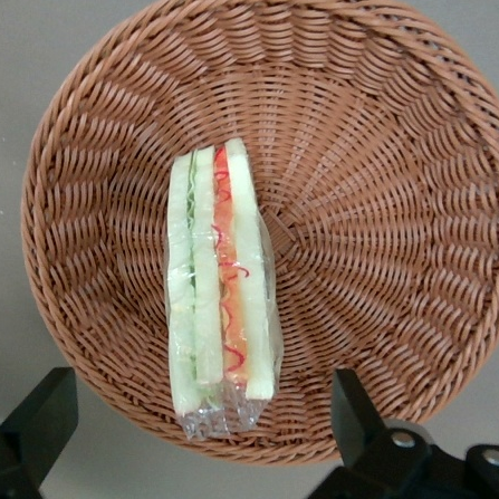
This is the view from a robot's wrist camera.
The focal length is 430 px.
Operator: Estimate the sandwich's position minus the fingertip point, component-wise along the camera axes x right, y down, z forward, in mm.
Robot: (1, -30, 52)
